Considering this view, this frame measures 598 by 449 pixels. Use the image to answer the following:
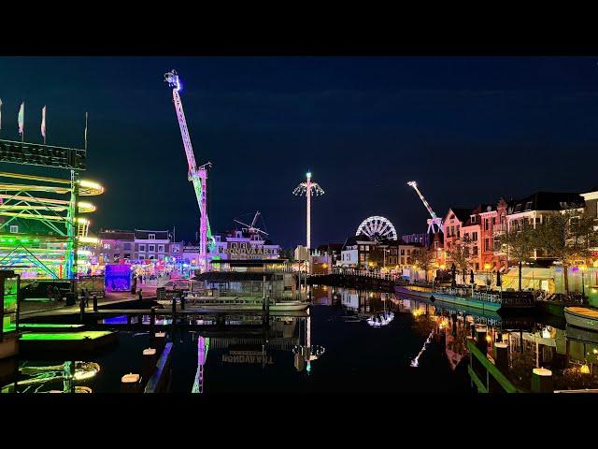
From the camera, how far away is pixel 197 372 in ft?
59.8

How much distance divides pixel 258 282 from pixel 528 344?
63.3 ft

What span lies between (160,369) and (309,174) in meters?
59.4

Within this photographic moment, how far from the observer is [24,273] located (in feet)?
128

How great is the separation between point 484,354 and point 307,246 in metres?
47.8

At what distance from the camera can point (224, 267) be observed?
54.8 meters

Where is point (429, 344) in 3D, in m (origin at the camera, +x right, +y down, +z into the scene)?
(6.55, 6.04, 23.80)

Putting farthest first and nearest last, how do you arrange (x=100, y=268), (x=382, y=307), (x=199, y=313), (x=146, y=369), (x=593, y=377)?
(x=100, y=268)
(x=382, y=307)
(x=199, y=313)
(x=593, y=377)
(x=146, y=369)

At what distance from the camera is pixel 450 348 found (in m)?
22.7

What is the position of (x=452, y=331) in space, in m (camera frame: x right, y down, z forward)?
(9.01, 6.27, 27.73)

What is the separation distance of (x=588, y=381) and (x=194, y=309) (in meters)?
22.3

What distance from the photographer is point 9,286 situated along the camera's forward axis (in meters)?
16.5

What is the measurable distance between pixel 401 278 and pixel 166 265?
129 feet

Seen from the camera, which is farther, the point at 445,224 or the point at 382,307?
the point at 445,224

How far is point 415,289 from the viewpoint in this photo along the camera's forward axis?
5100 centimetres

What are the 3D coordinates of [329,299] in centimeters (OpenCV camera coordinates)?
(333, 824, 5188)

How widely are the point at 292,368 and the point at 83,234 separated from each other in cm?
3065

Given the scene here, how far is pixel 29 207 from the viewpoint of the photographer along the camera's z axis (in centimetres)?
3347

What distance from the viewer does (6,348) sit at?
16.0 m

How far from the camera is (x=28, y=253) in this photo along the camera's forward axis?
111ft

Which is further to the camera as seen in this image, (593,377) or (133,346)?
(133,346)

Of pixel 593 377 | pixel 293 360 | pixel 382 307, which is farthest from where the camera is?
pixel 382 307

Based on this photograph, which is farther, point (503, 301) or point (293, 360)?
point (503, 301)
